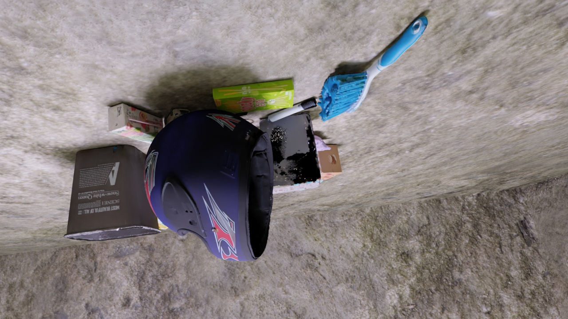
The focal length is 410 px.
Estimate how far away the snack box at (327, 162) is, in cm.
128.0
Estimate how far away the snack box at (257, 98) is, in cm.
81.7
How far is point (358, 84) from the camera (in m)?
0.727
